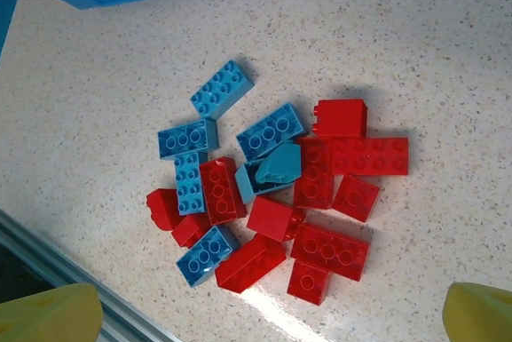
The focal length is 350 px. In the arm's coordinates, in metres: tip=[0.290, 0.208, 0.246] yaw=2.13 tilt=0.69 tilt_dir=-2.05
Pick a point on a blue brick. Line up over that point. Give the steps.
Blue brick: pixel (217, 243)
Going straight down, the gripper lands at: (372, 238)
Gap right in the image ≈ -0.152 m
Gap up in the image ≈ -0.007 m
Image right, in the arm's axes = (cos(yaw), sin(yaw)) = (cos(2.13), sin(2.13)) = (-0.531, 0.848)
Image up, in the arm's axes = (-sin(yaw), cos(yaw)) = (-0.848, -0.531)
Move = gap right × image right + gap up × image up = -0.152 × (-0.531, 0.848) + (-0.007) × (-0.848, -0.531) = (0.087, -0.125) m
Target = tip + move = (0.290, 0.208) + (0.087, -0.125) = (0.377, 0.083) m
Distance to move = √(0.087² + (-0.125)²) = 0.152 m
Lined up before moving (within 0.02 m)? 0.152 ≥ 0.02, so no
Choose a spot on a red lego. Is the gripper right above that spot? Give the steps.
Red lego: pixel (257, 257)
Going straight down, the gripper lands at: (372, 238)
Gap right in the image ≈ -0.098 m
Gap up in the image ≈ -0.017 m
Image right, in the arm's axes = (cos(yaw), sin(yaw)) = (cos(2.13), sin(2.13)) = (-0.531, 0.848)
Image up, in the arm's axes = (-sin(yaw), cos(yaw)) = (-0.848, -0.531)
Move = gap right × image right + gap up × image up = -0.098 × (-0.531, 0.848) + (-0.017) × (-0.848, -0.531) = (0.066, -0.074) m
Target = tip + move = (0.290, 0.208) + (0.066, -0.074) = (0.356, 0.134) m
Distance to move = √(0.066² + (-0.074)²) = 0.099 m
Lined up (within 0.02 m)? 0.099 ≥ 0.02, so no
